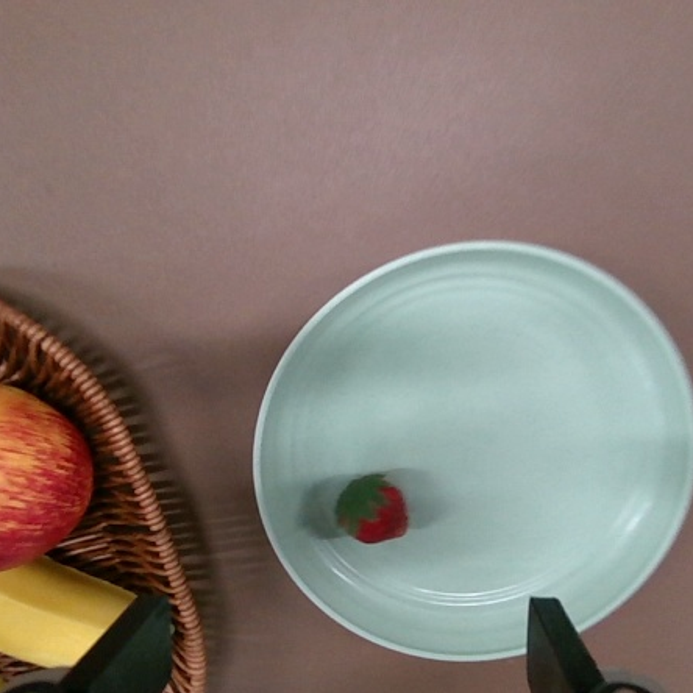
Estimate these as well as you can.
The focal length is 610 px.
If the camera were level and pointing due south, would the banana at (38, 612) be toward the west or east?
East.
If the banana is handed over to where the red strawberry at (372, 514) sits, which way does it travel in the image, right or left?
Right.
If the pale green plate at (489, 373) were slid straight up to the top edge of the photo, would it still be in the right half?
Yes.
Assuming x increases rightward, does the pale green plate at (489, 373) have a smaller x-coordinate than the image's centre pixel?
No.
